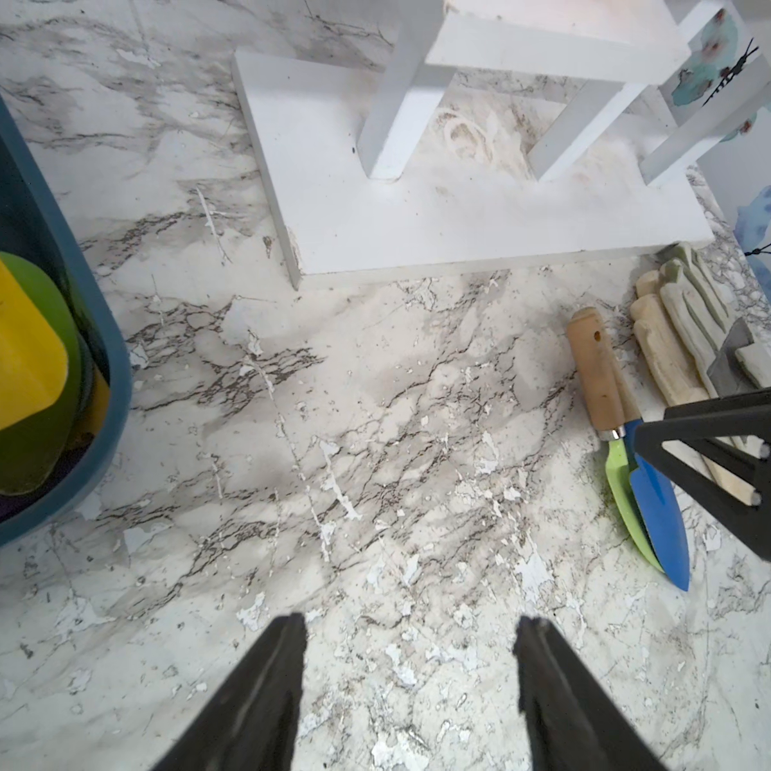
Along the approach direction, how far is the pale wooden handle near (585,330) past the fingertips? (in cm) 24.5 cm
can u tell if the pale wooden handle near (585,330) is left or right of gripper right
